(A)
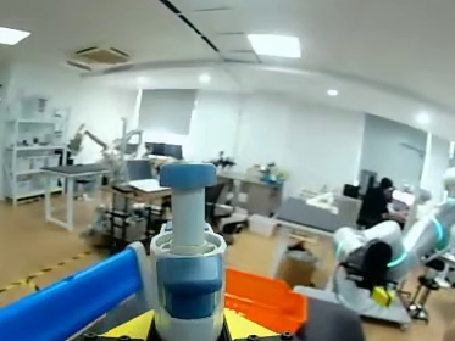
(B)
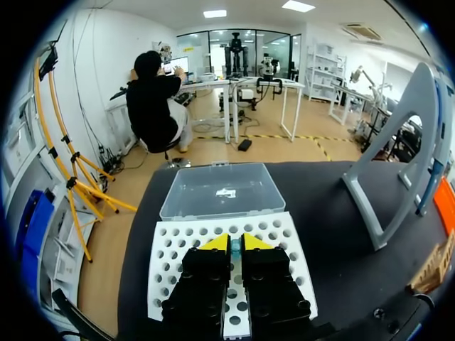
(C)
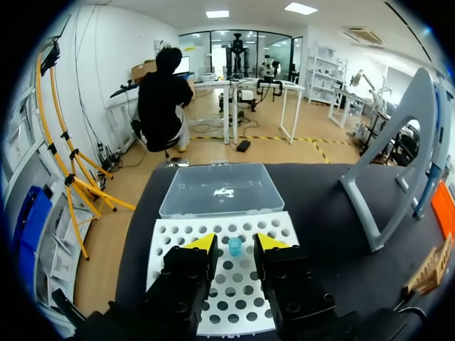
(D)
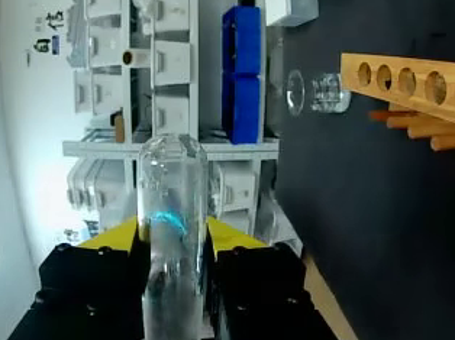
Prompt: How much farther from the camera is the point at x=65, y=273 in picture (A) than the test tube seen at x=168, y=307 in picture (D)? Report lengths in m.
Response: 1.68 m.

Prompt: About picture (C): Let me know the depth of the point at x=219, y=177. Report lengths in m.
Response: 0.23 m.

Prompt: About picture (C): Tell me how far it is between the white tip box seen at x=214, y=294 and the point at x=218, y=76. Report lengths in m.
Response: 1.70 m.

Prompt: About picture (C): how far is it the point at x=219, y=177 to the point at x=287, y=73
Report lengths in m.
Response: 5.84 m.

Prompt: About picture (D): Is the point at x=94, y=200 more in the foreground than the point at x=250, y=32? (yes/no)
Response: No.

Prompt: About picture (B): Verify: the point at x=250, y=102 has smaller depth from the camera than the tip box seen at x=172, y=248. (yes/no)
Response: No.

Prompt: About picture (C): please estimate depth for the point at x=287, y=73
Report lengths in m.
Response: 4.26 m.

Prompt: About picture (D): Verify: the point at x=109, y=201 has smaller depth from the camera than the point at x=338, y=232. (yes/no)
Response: No.

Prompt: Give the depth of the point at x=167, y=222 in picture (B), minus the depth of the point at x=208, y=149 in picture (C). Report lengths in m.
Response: -1.58 m.

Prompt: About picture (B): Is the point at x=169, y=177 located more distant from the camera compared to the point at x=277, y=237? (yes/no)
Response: Yes.

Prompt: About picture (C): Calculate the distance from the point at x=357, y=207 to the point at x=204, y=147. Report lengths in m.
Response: 1.70 m.

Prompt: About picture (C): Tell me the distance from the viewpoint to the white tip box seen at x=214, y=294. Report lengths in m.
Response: 0.09 m.

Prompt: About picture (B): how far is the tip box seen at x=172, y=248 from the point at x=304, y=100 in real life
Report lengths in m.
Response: 4.33 m.

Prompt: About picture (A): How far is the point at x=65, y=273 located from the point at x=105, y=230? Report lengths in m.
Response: 0.90 m.

